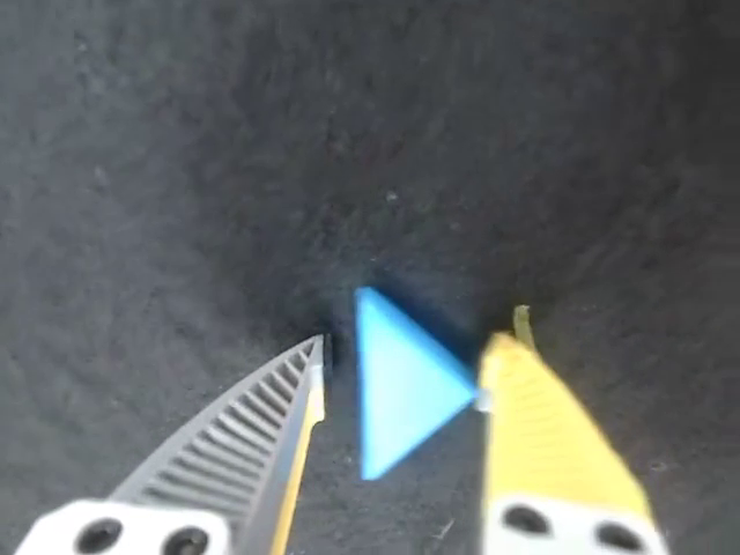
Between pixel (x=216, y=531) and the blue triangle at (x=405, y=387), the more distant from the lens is the blue triangle at (x=405, y=387).
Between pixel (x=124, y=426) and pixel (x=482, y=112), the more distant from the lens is pixel (x=124, y=426).
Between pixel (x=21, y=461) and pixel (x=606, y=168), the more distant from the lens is pixel (x=21, y=461).
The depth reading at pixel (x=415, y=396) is 114 mm.
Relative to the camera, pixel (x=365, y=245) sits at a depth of 105 mm.
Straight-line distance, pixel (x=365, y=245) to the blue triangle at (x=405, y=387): 32 mm.
